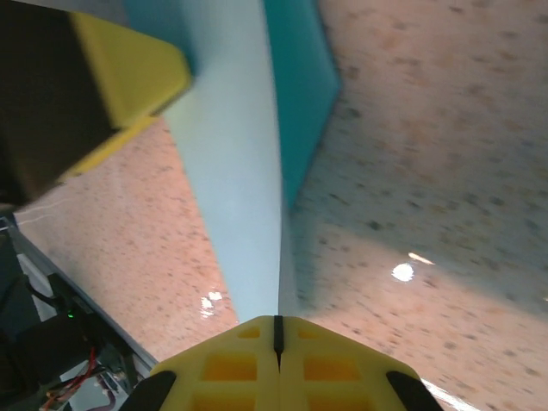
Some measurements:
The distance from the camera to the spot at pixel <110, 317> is 34.7 centimeters.
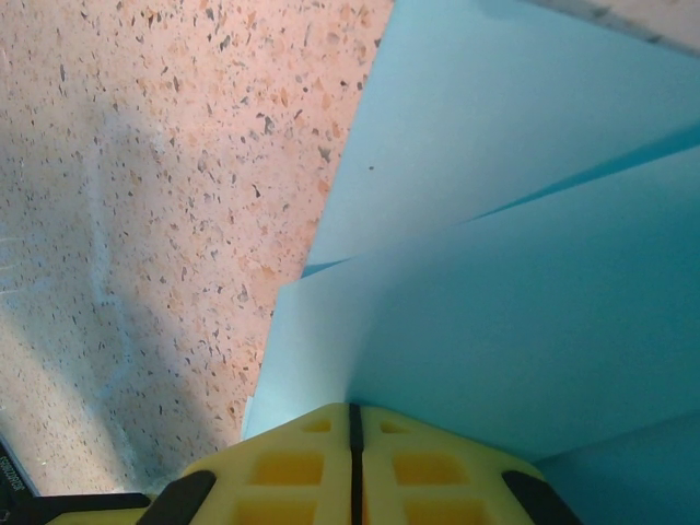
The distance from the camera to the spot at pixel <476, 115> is 6.4 centimeters.
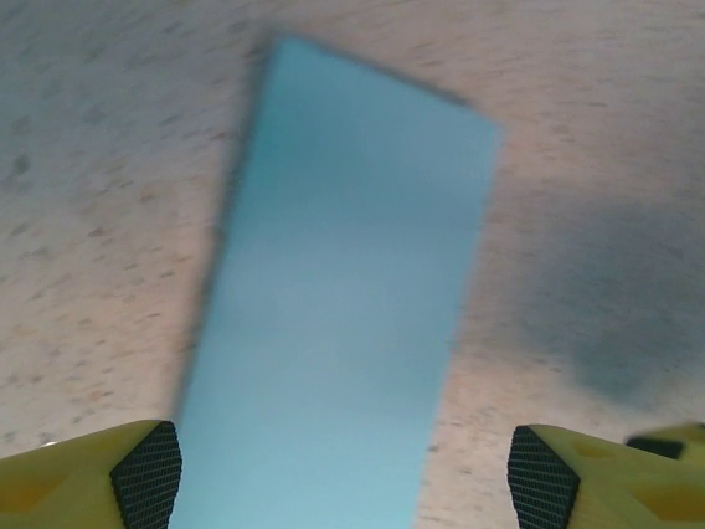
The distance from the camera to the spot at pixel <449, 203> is 21.1 centimeters.
